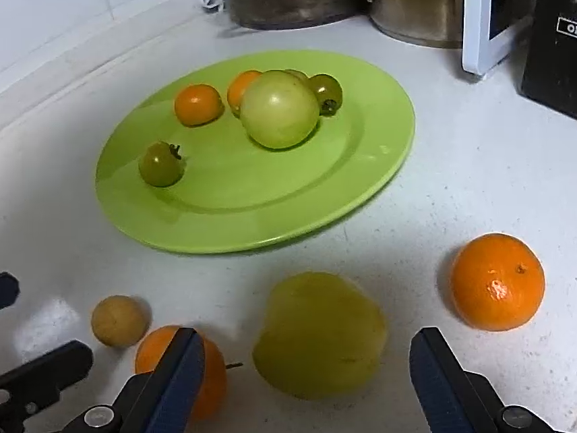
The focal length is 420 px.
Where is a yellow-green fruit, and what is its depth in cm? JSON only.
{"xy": [321, 341], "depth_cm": 13.5}
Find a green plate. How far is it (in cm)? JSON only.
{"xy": [239, 195], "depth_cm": 24.4}
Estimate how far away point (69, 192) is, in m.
0.28
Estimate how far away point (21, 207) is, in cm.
28.4
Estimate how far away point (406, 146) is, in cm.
22.9
